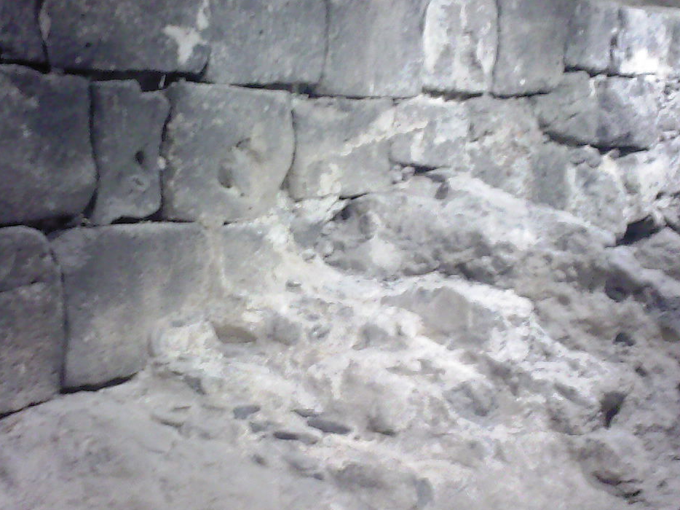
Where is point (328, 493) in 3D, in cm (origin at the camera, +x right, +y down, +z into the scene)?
(-3, 68, 308)

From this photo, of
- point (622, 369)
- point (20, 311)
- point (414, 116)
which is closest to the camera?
point (20, 311)

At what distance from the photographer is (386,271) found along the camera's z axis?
171 inches

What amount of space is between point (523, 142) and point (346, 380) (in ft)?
7.93

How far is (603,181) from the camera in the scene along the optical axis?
5895 millimetres

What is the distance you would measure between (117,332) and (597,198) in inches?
125

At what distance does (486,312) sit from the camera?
3.92 meters

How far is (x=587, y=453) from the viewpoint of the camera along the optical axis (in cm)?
357

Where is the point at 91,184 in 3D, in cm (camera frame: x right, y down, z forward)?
(-78, -22, 338)

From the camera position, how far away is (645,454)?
3738mm

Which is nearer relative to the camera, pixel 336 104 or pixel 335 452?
pixel 335 452

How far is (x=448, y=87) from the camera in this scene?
16.4 ft

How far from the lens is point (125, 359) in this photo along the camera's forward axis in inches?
139

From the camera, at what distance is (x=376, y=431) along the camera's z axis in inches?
134

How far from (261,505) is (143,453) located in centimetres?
40

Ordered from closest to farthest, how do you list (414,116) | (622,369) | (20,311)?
(20,311), (622,369), (414,116)

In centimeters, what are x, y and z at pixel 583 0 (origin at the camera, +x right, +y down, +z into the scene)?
(123, -129, 571)

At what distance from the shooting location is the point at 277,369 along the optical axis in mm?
3619

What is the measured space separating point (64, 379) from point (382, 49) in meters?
2.04

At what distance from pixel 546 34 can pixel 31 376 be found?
132 inches

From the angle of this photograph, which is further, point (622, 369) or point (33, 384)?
point (622, 369)

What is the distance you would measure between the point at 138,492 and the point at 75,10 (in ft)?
4.78

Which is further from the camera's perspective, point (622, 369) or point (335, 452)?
point (622, 369)
